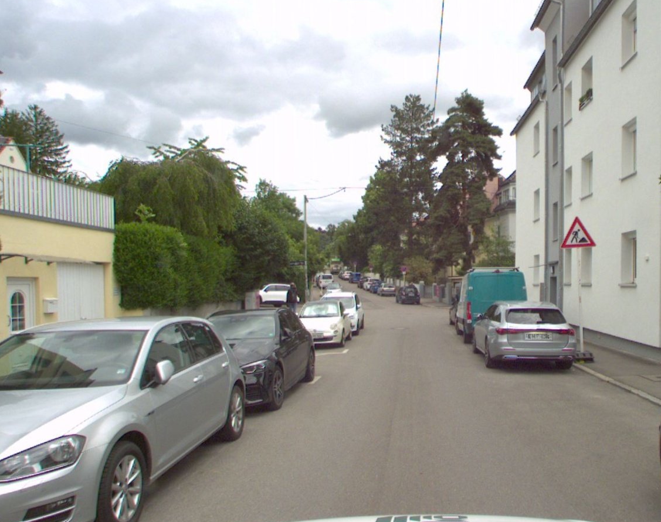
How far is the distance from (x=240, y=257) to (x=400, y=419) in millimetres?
17676

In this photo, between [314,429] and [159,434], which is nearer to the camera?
[159,434]

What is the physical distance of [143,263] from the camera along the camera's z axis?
16.5 meters

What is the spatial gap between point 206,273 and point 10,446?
1642 centimetres

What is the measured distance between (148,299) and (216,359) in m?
10.9

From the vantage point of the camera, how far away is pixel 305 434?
6.66 metres

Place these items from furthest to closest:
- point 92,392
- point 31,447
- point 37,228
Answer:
1. point 37,228
2. point 92,392
3. point 31,447

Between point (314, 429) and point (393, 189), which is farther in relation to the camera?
point (393, 189)

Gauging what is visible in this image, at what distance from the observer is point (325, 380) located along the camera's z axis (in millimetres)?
11030

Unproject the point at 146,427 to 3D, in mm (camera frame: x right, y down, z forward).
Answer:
(-1343, 1250, 4456)

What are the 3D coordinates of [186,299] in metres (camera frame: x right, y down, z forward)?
(-4.33, 1.23, 18.52)

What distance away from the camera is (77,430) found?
374 centimetres

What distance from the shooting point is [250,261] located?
25.4 m

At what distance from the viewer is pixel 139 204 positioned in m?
19.4

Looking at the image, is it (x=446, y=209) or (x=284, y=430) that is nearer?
(x=284, y=430)

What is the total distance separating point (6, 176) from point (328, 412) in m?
8.72

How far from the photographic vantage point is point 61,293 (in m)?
14.4

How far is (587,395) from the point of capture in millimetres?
8474

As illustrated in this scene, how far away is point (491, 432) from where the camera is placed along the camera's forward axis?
621 centimetres

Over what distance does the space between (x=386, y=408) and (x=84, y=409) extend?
15.1 feet

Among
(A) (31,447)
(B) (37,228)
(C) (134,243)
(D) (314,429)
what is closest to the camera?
(A) (31,447)

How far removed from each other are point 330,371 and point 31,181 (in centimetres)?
749

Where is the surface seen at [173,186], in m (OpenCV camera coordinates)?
(-4.78, -2.29, 19.14)
